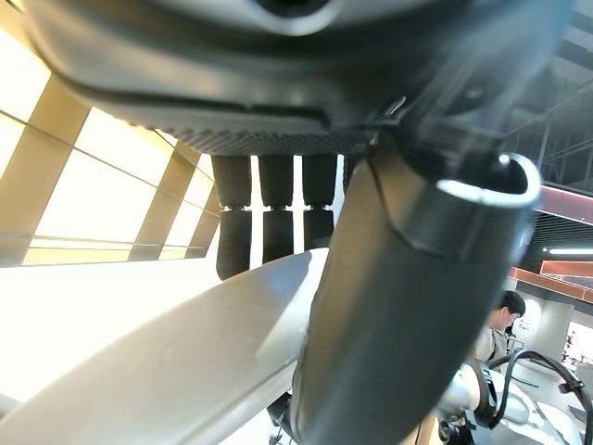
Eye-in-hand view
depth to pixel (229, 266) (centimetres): 12.1
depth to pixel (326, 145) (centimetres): 7.7
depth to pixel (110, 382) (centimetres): 6.5
